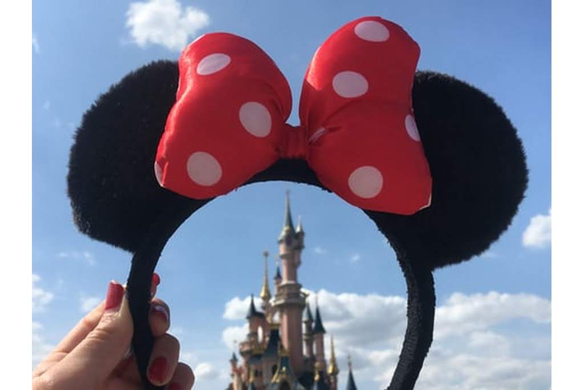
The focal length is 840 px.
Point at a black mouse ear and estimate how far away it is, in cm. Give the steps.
Pixel: (461, 173)
Edge pixels: (450, 263), (471, 86)
Size in the image = √((471 - 450)² + (263 - 86)²) = 178 px
Real size ≈ 9.8 cm
Distance from the camera = focal length · real size / size in the image = 840 · 9.8 / 178 = 46.2 cm
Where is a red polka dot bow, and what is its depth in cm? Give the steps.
Pixel: (327, 129)
Edge pixels: (169, 117), (414, 120)
Size in the image = √((414 - 169)² + (120 - 117)²) = 245 px
Real size ≈ 12.6 cm
Distance from the camera = focal length · real size / size in the image = 840 · 12.6 / 245 = 43.2 cm
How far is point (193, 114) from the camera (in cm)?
41.8
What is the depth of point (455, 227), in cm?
46.4
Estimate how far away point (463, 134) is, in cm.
45.7
